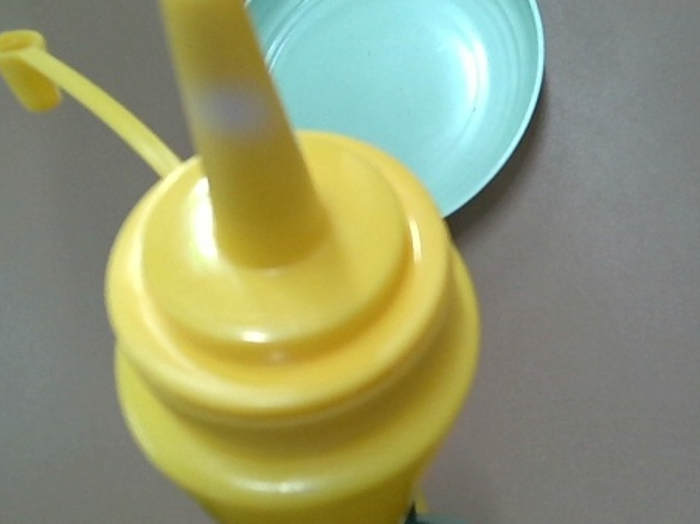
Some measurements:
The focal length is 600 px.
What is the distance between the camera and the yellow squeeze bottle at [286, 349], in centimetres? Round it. Around 6 centimetres
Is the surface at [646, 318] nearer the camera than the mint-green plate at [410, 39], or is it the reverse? The surface at [646, 318]
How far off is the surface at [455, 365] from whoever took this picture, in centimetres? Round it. Around 7 centimetres
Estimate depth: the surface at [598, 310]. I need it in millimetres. Around 291 millimetres
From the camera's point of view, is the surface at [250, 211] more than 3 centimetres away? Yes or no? Yes
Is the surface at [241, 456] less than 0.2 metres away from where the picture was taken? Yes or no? Yes
